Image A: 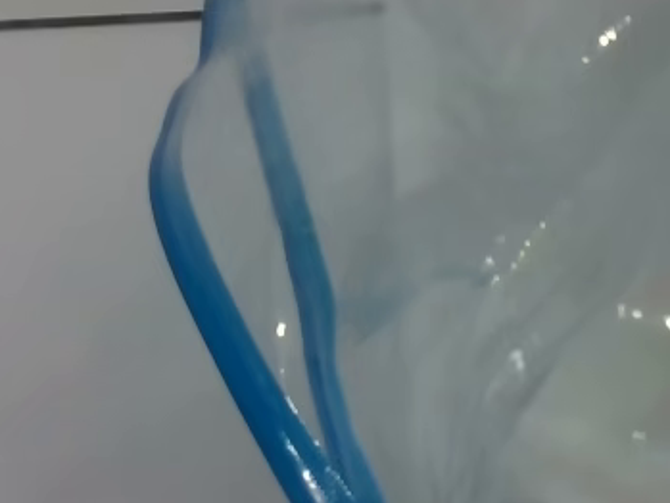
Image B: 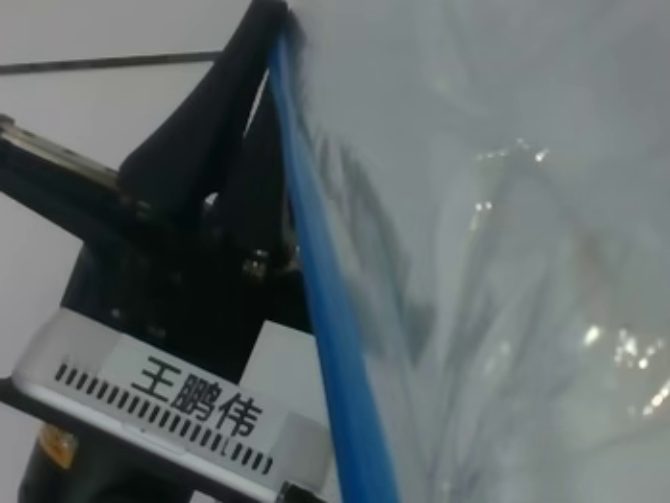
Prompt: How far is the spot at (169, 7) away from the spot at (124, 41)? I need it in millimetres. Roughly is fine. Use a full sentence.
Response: The direct distance between the spot at (169, 7) and the spot at (124, 41) works out to 35 millimeters.

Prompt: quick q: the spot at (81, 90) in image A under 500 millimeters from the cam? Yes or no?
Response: No.

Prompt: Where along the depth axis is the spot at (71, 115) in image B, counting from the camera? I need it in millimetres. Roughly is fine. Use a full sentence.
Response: Relative to the camera, the spot at (71, 115) in image B sits at a depth of 709 millimeters.

